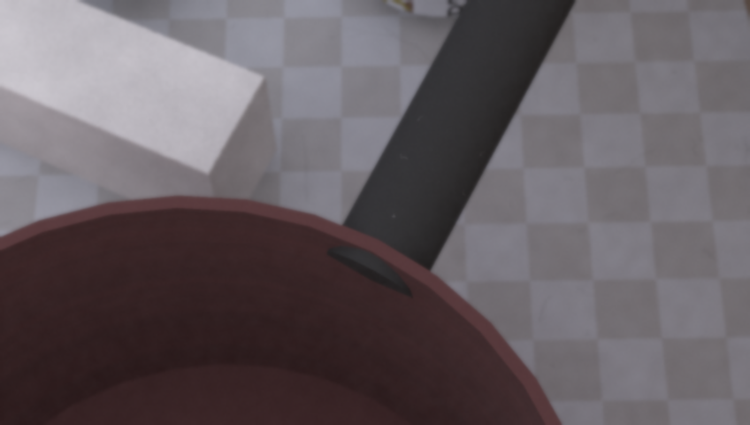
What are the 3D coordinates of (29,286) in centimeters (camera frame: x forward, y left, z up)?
(32.7, 7.7, -1.6)

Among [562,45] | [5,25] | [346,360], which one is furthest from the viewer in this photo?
[562,45]

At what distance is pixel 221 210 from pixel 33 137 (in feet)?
0.392

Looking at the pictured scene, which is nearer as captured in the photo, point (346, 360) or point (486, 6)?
point (486, 6)

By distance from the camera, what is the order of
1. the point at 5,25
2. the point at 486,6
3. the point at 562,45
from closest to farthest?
the point at 486,6 → the point at 5,25 → the point at 562,45

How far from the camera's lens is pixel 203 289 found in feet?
1.149

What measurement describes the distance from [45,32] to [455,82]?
133 mm

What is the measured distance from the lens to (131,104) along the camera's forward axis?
386 millimetres

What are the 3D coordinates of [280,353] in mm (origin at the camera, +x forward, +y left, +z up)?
(383, 24, -37)

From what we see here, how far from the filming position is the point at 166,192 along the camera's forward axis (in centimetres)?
40.2

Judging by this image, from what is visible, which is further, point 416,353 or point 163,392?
point 163,392

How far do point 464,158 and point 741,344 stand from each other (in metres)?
0.124

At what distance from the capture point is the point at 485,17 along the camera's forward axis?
1.052ft

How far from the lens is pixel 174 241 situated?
327 mm

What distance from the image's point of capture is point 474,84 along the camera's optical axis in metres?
0.316

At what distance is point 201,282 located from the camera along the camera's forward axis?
347mm

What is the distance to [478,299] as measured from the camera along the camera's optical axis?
1.328 feet

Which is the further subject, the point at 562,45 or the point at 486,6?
the point at 562,45

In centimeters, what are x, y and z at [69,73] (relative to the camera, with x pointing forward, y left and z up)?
(39.0, 8.1, 3.7)

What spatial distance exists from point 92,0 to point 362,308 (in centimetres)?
16.4

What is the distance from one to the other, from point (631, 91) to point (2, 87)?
0.586ft

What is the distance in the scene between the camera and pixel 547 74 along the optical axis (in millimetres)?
435

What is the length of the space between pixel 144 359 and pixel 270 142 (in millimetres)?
73
